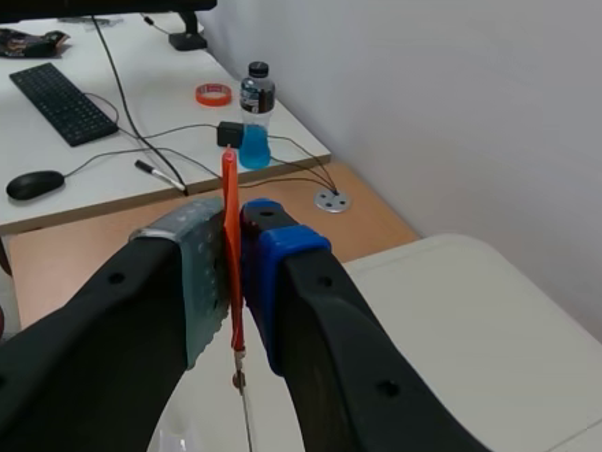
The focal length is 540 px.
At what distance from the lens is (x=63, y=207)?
97.6 centimetres

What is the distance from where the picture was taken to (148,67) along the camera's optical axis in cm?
144.0

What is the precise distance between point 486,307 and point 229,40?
1.237m

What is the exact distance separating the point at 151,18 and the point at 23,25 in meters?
0.381

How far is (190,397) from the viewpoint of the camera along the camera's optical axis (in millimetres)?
485

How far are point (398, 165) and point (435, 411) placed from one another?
3.194ft

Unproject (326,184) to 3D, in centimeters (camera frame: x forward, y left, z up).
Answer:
(112.2, -5.2, 8.8)

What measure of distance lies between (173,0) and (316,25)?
42.7 cm

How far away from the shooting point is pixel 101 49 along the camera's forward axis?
1506 mm

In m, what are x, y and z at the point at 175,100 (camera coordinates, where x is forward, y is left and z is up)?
(1.316, 0.312, 0.312)

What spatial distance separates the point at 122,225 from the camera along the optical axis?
3.175 feet

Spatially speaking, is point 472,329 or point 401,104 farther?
point 401,104

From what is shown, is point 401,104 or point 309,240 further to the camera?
point 401,104

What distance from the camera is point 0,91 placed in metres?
1.285

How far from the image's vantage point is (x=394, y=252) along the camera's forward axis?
0.655 meters

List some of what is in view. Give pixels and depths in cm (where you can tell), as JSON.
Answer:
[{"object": "bottle", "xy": [256, 118], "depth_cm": 107.2}, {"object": "thin orange handle", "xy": [233, 203]}, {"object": "keyboard", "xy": [63, 102], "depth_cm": 123.7}]

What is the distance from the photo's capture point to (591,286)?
71.0cm
